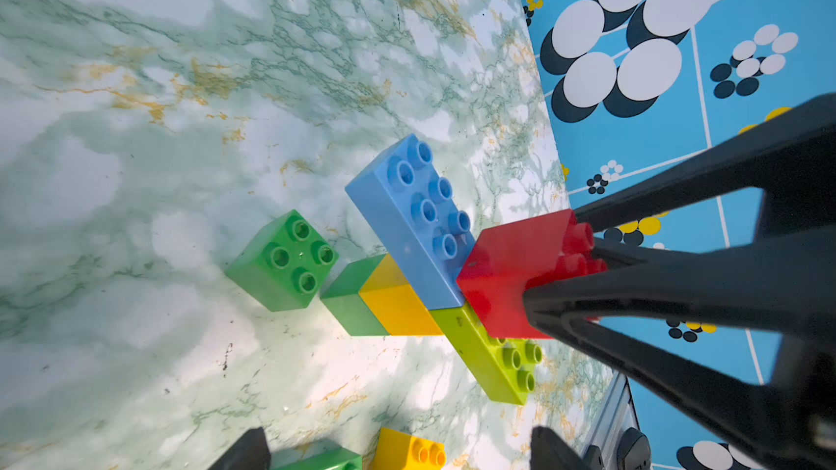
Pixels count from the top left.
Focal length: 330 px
Query: Quick one: in the image, is the yellow brick located at <411, 457> down or up from the green square brick located at <342, 300>? Format: JSON
Result: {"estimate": "down"}
Query: gripper too close to the yellow brick located at <411, 457>. which way should it move sideways, left or right? Format: JSON
Result: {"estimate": "left"}
Query: Is the green square brick located at <342, 300> offset to the left relative to the end effector? Format: JSON
Result: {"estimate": true}
